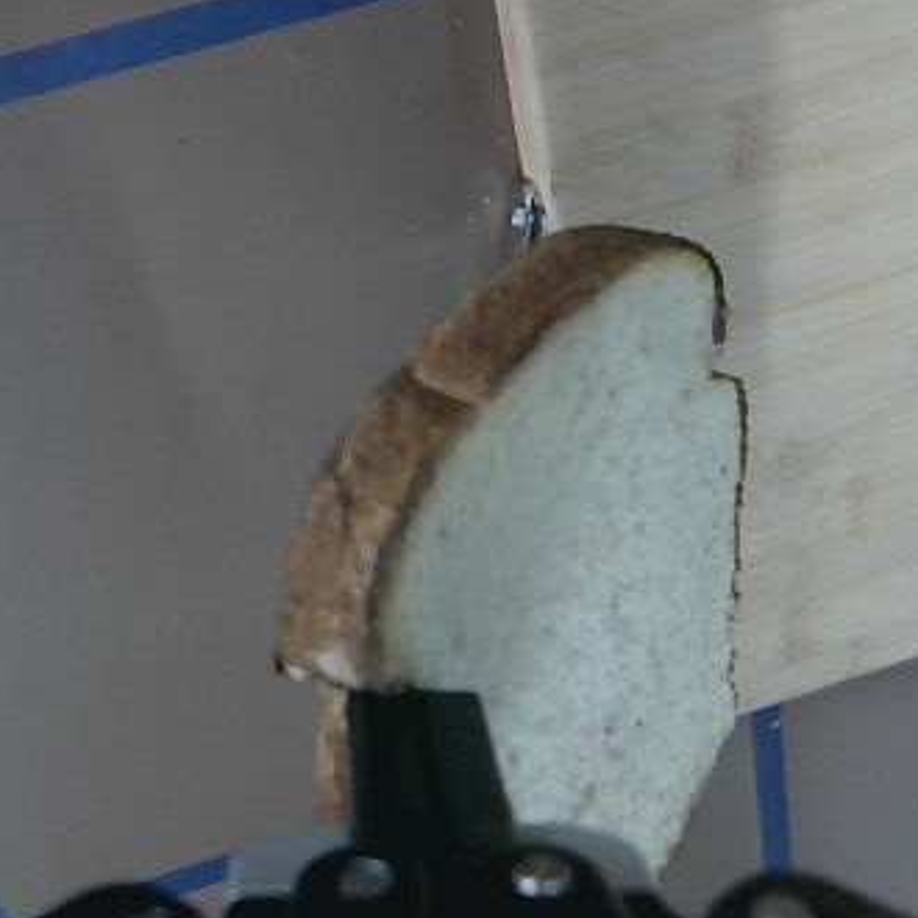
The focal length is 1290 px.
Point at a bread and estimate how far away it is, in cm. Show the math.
Position in the image: (518, 538)
Edges: (481, 693), (693, 246)
Apparent span = sqrt((693 - 481)^2 + (693 - 246)^2) = 495 px
True span: about 6.5 cm
Distance from the camera = focal length * true span / apparent span = 1290 * 6.5 / 495 = 16.9 cm
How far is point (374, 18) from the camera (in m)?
0.28
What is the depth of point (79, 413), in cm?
30.5
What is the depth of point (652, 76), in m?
0.28
